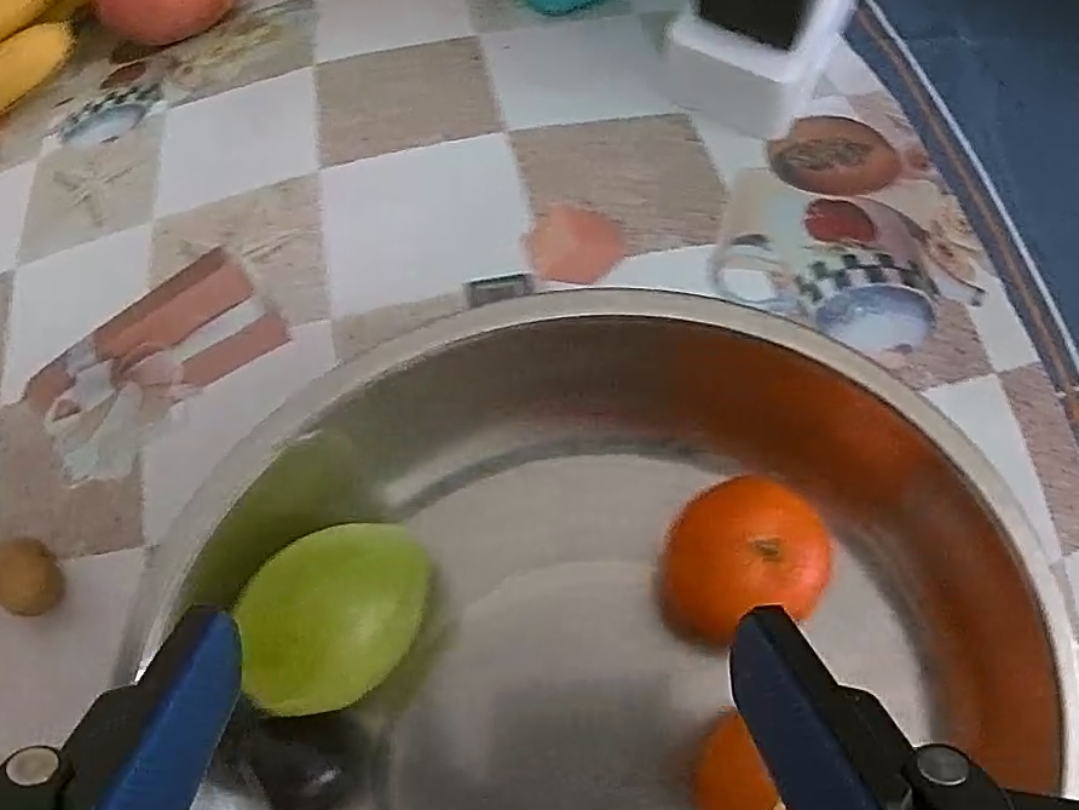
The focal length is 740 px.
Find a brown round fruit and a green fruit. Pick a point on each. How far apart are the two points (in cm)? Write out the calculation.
Brown round fruit: at (23, 572), depth ~ 18.5 cm
Green fruit: at (333, 610), depth ~ 15.9 cm
Difference across the image ~ 10.1 cm
Depth difference = 18.5 - 15.9 = 2.6 cm
Total distance = sqrt(difference across the image**2 + depth difference**2) = sqrt(10.1**2 + 2.6**2) = 10.4 cm
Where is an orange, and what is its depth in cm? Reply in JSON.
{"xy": [749, 545], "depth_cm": 15.3}
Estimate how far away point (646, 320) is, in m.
0.18
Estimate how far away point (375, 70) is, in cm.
26.8
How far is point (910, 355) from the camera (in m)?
0.20
